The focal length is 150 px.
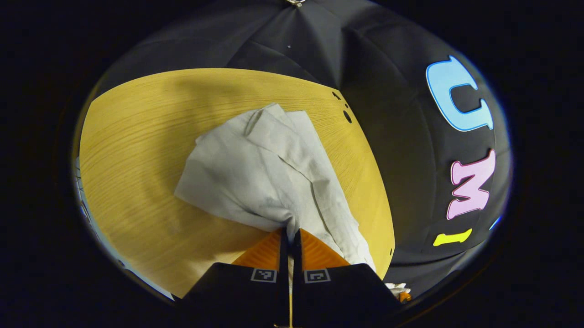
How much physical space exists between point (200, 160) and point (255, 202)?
62 millimetres

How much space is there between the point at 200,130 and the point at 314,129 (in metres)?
0.18

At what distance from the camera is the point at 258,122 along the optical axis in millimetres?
151

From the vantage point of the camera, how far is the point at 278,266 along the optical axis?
0.07m

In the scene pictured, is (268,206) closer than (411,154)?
Yes

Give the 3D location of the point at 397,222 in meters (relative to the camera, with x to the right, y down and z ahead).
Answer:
(0.523, 0.313, 0.532)

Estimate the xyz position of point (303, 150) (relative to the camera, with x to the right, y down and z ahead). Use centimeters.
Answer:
(1.6, -2.5, 18.8)

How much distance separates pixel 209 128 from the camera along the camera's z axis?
0.12 metres

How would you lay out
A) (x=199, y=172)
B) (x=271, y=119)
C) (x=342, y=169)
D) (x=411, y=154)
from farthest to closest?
1. (x=411, y=154)
2. (x=342, y=169)
3. (x=271, y=119)
4. (x=199, y=172)

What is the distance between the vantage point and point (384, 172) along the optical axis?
0.54m

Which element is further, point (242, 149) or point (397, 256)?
point (397, 256)

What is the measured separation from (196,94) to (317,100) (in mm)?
286

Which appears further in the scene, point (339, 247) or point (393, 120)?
point (393, 120)

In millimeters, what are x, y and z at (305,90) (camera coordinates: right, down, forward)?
(31, -200, 294)

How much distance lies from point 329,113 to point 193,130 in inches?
13.07

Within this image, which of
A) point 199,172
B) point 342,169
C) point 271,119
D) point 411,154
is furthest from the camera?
point 411,154

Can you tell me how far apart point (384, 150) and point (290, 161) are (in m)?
0.53

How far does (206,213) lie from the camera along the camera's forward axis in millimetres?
99

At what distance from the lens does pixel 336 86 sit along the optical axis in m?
0.59

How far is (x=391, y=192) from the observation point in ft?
1.75

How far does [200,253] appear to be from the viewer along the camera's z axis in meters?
0.08

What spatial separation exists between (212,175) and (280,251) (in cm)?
8.5

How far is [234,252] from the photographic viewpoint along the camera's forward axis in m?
0.10
